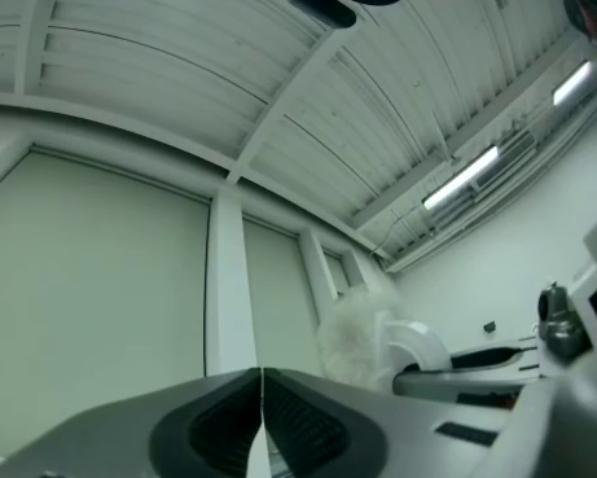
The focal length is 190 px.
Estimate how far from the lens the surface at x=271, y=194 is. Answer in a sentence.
The depth is 1.85 meters.
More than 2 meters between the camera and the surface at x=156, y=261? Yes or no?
No
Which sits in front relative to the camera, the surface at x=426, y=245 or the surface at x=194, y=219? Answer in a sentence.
That's the surface at x=194, y=219.
